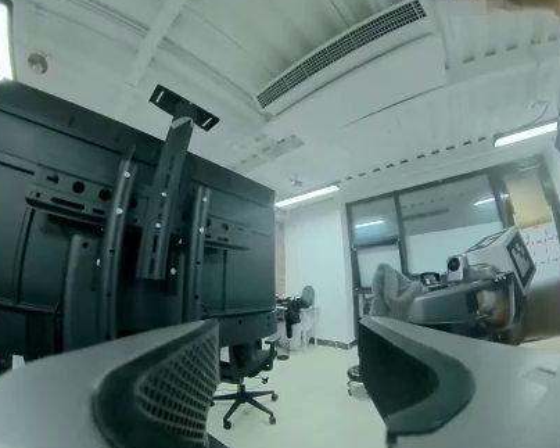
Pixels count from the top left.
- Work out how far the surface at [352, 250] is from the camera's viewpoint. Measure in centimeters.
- Looks like 375.9 cm.
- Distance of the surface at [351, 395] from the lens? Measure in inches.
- 69.2 in, roughly.
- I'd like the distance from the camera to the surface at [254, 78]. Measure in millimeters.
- Estimated at 1639 mm.
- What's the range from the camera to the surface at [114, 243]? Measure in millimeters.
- I'd estimate 395 mm.
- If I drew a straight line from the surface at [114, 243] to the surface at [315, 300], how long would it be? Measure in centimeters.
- I'd say 382.4 cm.
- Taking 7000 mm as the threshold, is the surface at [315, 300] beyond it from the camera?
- No.
